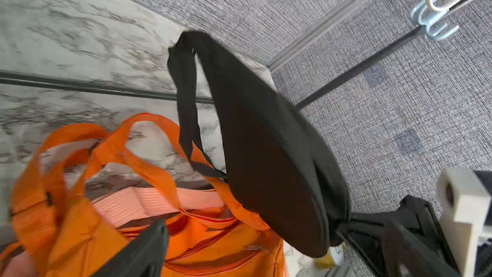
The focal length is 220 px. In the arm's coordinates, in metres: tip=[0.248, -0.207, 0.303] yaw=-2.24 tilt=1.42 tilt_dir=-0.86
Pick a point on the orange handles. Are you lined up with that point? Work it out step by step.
Orange handles: pixel (142, 119)
Spot straight below the gripper: below the picture
Error right in the picture ≈ -0.021 m
Error up in the picture ≈ 0.222 m
Picture right, in the arm's axes = (cos(yaw), sin(yaw)) = (cos(-2.24), sin(-2.24)) = (-0.620, -0.784)
Picture up, in the arm's axes = (-sin(yaw), cos(yaw)) = (0.784, -0.620)
Move = error right * picture right + error up * picture up = -0.021 * (-0.620, -0.784) + 0.222 * (0.784, -0.620) = (0.187, -0.121) m
Target = tip + move = (0.248, -0.207) + (0.187, -0.121) = (0.435, -0.328) m
Length of the move = sqrt(0.187^2 + (-0.121)^2) = 0.223 m
Lined up (within 0.02 m)? 0.223 >= 0.02, so no
